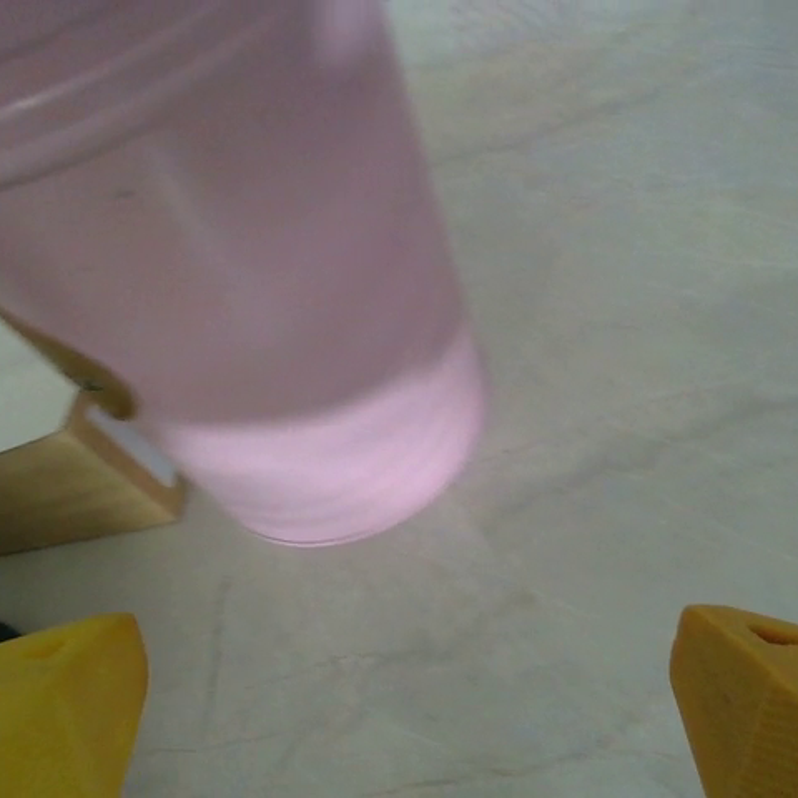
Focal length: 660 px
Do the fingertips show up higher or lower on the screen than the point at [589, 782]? higher
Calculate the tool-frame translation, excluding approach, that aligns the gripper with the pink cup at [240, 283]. 3.0 cm to the left, 3.9 cm up
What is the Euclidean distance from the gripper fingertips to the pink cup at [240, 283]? 7.0 cm
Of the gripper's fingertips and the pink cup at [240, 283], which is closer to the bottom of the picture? the gripper's fingertips
